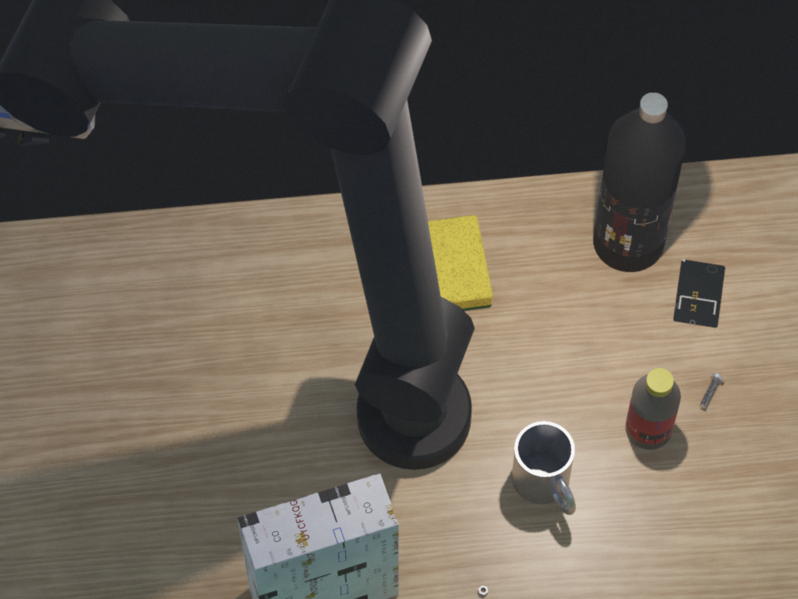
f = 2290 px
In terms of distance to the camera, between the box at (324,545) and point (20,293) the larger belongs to point (20,293).
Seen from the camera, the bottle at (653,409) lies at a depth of 8.5 feet.
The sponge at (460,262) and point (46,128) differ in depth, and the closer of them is point (46,128).
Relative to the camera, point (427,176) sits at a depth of 12.1 feet.
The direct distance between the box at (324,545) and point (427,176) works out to 4.5 feet.
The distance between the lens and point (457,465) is 8.7 feet.
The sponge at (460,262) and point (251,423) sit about 1.0 feet from each other.
